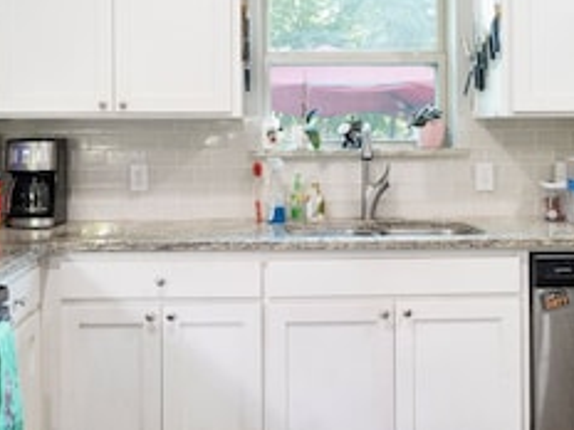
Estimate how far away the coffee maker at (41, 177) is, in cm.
290.6
